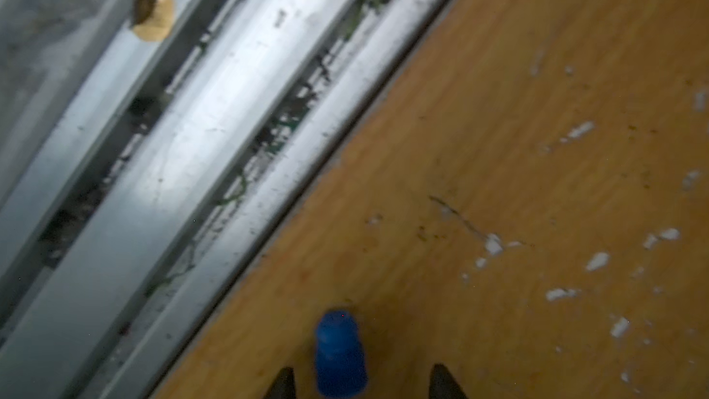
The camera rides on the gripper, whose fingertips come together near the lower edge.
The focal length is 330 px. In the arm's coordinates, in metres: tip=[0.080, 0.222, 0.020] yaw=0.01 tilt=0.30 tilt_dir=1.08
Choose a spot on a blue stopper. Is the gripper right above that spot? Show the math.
Blue stopper: at (340, 374)
Where the gripper would land: (352, 364)
Gap right in the picture ≈ -0.004 m
Gap up in the picture ≈ -0.002 m
Picture right, in the arm's axes = (cos(yaw), sin(yaw)) = (cos(0.01), sin(0.01)) = (1.000, 0.010)
Picture up, in the arm's axes = (-sin(yaw), cos(yaw)) = (-0.010, 1.000)
Move = gap right * picture right + gap up * picture up = -0.004 * (1.000, 0.010) + (-0.002) * (-0.010, 1.000) = (-0.004, -0.002) m
New position = tip + move = (0.080, 0.222) + (-0.004, -0.002) = (0.076, 0.220) m
Distance to move = sqrt((-0.004)^2 + (-0.002)^2) = 0.004 m
Lined up (within 0.02 m)? 0.004 < 0.02, so yes
